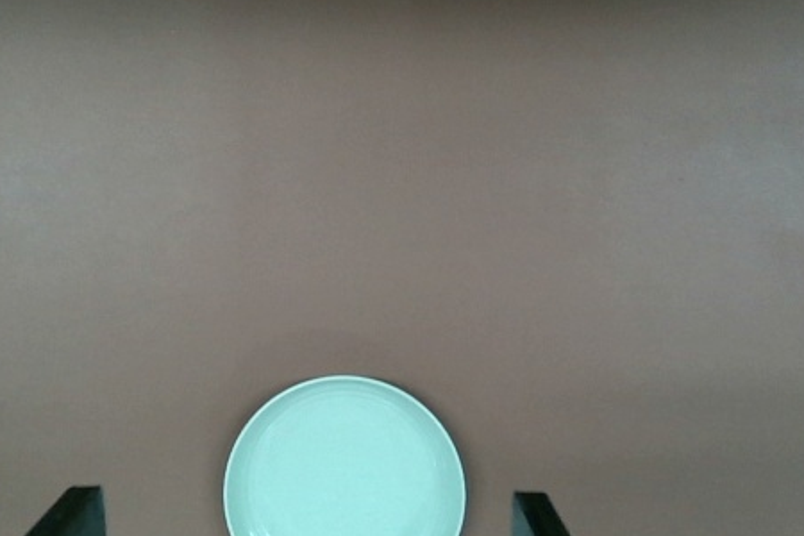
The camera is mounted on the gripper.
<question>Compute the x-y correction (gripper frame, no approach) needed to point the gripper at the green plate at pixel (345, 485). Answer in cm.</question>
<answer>0.3 centimetres to the right; 18.2 centimetres down</answer>
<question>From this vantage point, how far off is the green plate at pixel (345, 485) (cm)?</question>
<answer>58.3 centimetres</answer>
